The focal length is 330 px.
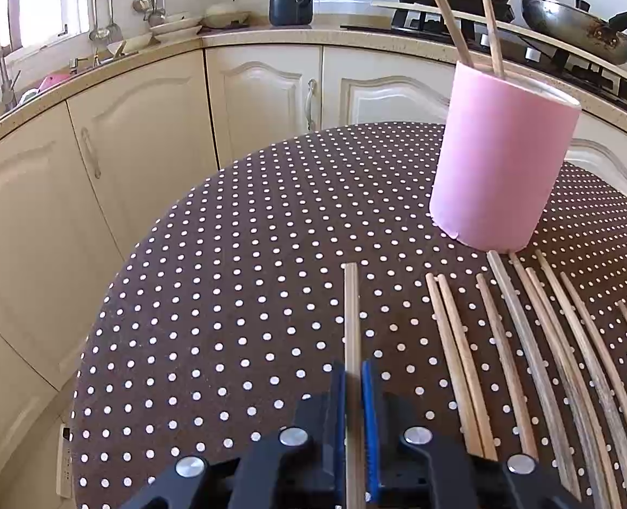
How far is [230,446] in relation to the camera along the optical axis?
115mm

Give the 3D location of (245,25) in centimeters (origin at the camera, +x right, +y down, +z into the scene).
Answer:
(-29.4, -91.8, 108.5)

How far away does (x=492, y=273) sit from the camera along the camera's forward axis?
184 millimetres

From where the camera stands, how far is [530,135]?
0.14m

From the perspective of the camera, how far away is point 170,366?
5.61 inches

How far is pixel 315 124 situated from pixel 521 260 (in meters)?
0.70

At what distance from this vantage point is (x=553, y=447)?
10.0cm

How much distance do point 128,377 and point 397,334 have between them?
0.442ft

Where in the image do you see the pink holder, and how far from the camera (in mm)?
[501,163], 161 mm

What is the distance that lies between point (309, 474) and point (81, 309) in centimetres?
98.4

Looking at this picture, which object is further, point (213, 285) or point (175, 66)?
point (175, 66)

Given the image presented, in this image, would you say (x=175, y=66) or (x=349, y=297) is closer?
(x=349, y=297)

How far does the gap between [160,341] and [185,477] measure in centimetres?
10.9

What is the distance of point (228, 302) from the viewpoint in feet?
0.56

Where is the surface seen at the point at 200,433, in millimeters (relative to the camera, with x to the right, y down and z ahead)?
(-49, 72, 118)

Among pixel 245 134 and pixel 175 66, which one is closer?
pixel 175 66

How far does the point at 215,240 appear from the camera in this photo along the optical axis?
0.21 metres

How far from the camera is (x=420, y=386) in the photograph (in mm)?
133
